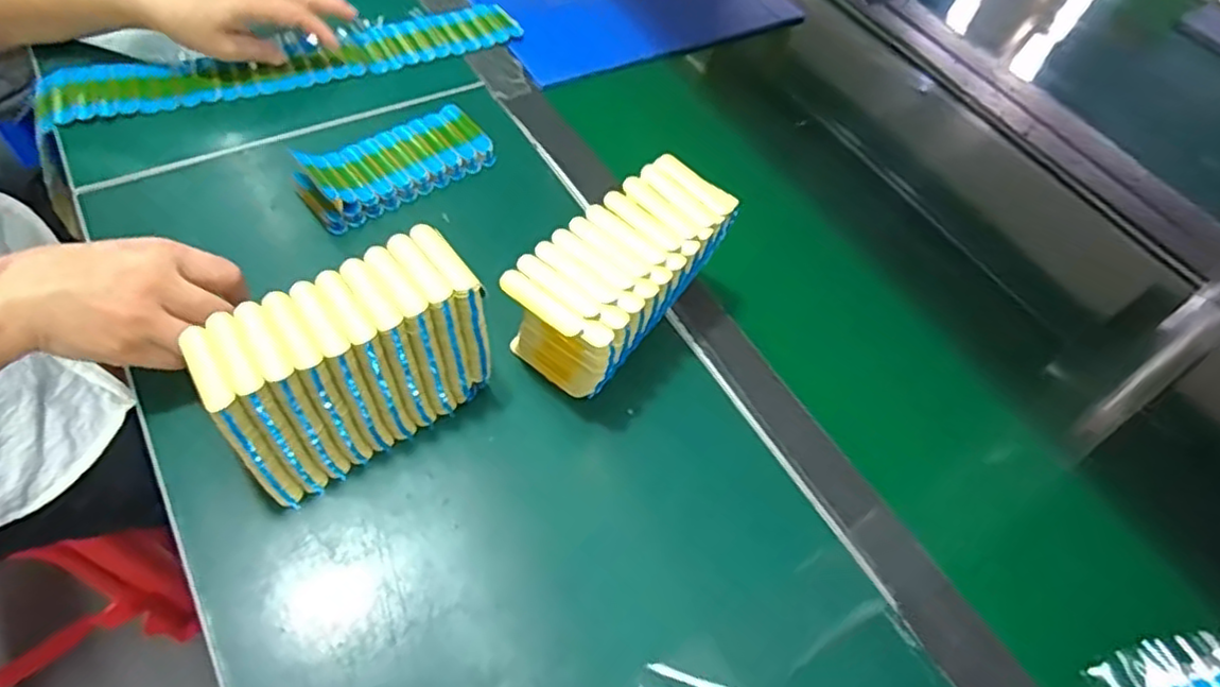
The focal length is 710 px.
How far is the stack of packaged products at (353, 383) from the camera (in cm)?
42.4
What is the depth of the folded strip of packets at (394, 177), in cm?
56.7
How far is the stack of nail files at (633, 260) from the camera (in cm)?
47.7
